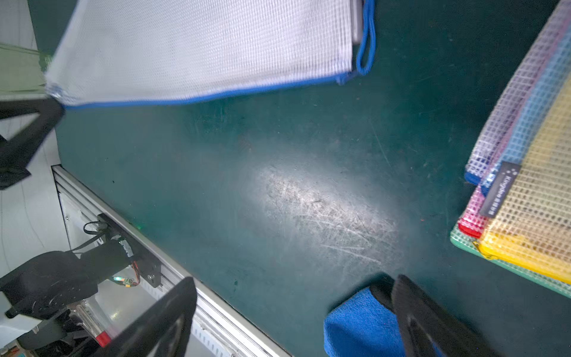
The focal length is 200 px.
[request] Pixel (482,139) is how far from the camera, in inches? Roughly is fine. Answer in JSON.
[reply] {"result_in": 6}
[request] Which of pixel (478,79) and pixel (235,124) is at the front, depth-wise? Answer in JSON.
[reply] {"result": "pixel (478,79)"}
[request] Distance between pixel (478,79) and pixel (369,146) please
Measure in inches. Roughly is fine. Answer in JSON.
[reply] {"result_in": 3}
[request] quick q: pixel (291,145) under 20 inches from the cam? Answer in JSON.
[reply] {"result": true}
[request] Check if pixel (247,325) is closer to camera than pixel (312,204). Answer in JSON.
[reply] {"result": false}
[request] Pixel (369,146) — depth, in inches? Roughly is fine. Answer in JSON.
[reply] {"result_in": 7}
